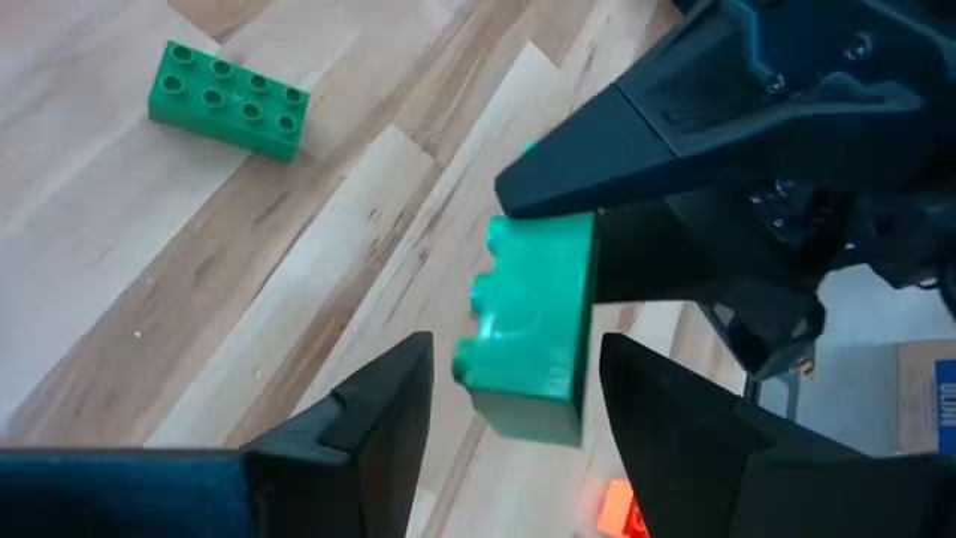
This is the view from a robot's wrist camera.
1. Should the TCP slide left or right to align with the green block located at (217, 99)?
left
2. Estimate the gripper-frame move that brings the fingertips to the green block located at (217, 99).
13.4 centimeters left, 5.5 centimeters up and 14.1 centimeters forward
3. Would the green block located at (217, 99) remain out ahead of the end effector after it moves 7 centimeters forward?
yes
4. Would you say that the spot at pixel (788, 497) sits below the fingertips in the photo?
yes
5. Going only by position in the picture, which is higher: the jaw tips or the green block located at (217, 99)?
the green block located at (217, 99)
